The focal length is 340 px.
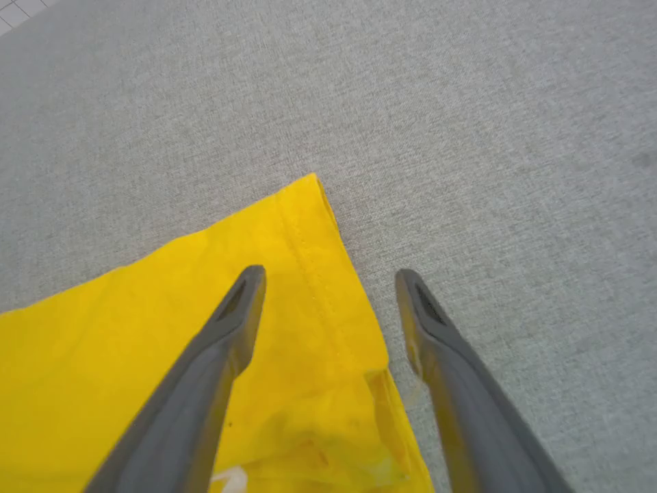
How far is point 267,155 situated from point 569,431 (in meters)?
0.15

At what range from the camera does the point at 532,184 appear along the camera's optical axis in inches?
5.19

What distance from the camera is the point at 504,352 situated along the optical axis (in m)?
0.12

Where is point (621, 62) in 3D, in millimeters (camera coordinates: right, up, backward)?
(128, 80, -145)

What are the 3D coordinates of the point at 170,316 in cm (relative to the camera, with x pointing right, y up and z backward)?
(-6.5, -2.9, -13.8)

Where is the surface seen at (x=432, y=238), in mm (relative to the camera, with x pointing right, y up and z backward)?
(40, 3, -130)

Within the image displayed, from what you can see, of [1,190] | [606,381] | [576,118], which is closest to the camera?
[606,381]

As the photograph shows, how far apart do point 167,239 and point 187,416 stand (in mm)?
109

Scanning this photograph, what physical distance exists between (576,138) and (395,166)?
0.237 ft

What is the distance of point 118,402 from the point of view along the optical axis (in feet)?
0.43

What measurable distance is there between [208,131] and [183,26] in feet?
0.31

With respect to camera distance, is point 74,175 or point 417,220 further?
point 74,175

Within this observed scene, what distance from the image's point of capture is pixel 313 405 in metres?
0.12

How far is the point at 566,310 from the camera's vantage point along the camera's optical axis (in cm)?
11.6

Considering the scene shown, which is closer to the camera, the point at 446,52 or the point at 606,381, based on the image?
the point at 606,381

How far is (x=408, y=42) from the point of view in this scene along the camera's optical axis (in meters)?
0.16

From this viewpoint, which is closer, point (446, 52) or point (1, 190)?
point (446, 52)

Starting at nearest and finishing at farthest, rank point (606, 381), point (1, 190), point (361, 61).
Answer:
point (606, 381) < point (361, 61) < point (1, 190)

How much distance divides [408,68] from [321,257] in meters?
0.10

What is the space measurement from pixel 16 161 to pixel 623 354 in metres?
0.31

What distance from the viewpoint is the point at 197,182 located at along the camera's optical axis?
158 millimetres

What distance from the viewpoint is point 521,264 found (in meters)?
0.12

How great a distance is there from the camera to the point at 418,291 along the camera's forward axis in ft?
0.31
